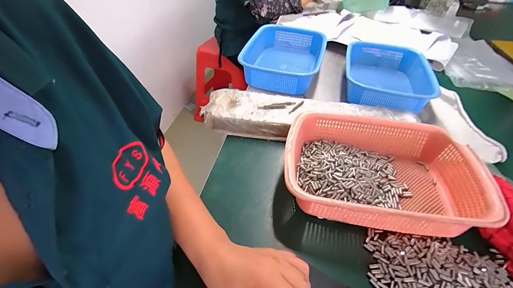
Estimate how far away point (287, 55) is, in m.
0.697
